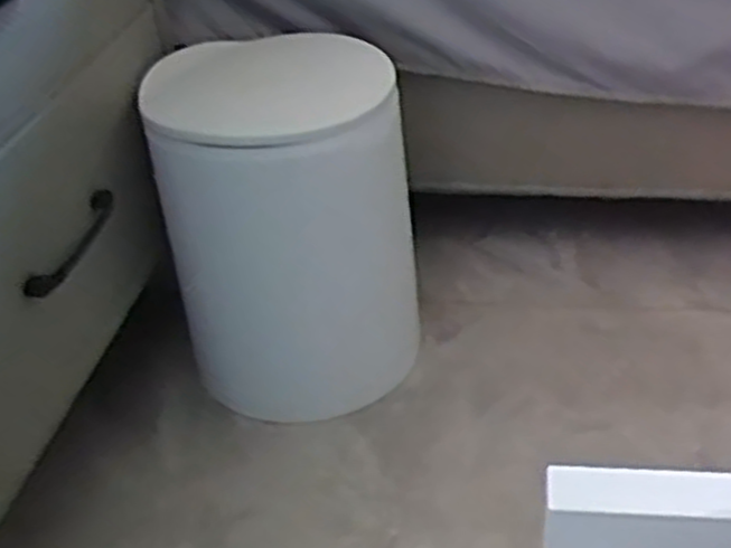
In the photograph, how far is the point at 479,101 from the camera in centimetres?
78.2

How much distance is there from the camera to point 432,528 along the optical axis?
64.9 centimetres

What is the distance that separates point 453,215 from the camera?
0.95 metres

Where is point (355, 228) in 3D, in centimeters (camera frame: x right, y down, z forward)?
(-0.8, -3.5, 68.4)

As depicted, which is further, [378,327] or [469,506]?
[378,327]

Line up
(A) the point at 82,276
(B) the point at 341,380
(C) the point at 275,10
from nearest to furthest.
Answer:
(A) the point at 82,276 → (B) the point at 341,380 → (C) the point at 275,10

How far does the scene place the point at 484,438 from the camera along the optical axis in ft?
2.35

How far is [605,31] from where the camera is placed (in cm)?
76.6

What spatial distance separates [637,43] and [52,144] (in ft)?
1.58

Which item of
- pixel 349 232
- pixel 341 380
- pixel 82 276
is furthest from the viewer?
pixel 341 380

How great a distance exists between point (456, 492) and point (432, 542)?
0.174 ft

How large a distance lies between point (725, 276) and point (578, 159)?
0.663 feet

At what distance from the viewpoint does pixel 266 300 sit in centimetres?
66.3

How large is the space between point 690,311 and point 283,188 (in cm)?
43.4

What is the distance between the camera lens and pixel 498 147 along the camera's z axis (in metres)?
0.80

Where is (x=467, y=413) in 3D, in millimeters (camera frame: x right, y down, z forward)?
(84, 116, 740)

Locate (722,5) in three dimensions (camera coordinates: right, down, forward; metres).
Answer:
(0.301, -0.227, 0.742)

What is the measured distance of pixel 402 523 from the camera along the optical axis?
25.74 inches

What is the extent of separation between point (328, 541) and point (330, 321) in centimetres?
17.0

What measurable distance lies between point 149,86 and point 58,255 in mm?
156

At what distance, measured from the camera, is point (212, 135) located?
60.7 centimetres

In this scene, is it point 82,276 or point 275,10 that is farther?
point 275,10

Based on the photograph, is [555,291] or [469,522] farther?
[555,291]
